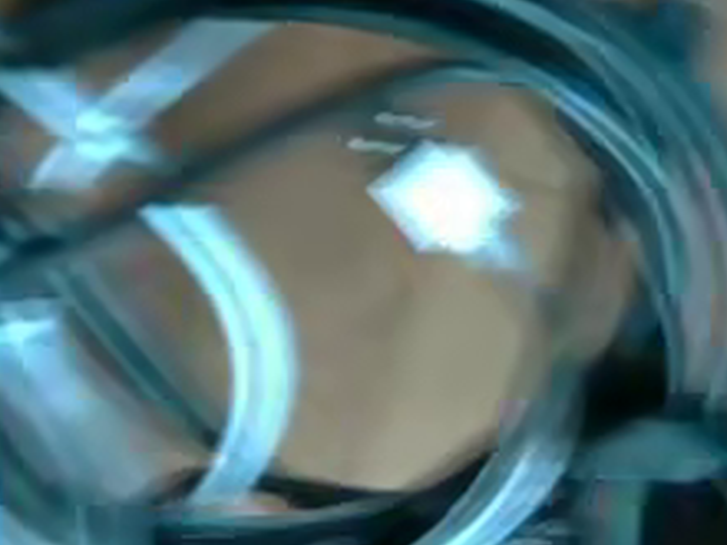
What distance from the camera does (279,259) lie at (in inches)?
25.29

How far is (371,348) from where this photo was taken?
0.868m

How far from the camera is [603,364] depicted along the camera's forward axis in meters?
0.169

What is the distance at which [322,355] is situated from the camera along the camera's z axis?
76.7 centimetres

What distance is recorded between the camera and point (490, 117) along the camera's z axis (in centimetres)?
89.4

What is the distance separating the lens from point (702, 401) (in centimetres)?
17.4

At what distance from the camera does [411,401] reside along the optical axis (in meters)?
0.932

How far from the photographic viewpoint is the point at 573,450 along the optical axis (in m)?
0.171

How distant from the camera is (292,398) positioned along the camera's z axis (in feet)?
2.449
